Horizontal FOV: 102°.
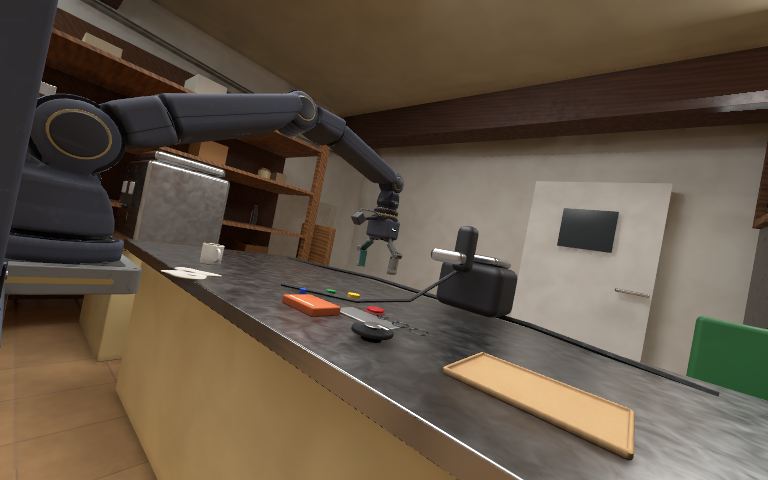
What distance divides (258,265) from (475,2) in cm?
252.6

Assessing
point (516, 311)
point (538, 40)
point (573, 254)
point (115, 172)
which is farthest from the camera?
point (516, 311)

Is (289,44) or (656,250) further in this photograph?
(289,44)

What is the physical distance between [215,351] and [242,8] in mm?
3361

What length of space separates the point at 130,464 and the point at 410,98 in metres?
4.253

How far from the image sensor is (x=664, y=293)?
300.6 cm

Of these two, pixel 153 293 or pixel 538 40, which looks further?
pixel 538 40

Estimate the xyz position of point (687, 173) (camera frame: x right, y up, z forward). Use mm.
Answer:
(2946, 645, 3016)

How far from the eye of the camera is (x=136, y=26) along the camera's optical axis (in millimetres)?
2996

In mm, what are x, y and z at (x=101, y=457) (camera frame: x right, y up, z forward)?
(-1154, -888, 1269)

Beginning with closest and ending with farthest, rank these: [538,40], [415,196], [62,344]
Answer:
[62,344], [538,40], [415,196]

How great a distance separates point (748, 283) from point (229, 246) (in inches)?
203.77

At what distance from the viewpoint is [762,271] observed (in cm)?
240.9

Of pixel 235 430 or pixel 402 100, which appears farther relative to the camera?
pixel 402 100

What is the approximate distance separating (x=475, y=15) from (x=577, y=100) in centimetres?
133.8

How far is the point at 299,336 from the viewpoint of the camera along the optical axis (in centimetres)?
71.4

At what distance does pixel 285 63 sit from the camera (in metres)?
3.872

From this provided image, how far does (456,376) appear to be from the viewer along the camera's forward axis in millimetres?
634

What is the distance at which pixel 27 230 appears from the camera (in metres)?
0.322

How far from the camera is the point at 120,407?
5.206 ft

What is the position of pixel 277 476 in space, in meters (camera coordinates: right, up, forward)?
(-0.262, -0.582, 0.765)

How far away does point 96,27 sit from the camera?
2692 mm

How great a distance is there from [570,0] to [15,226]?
10.134 feet
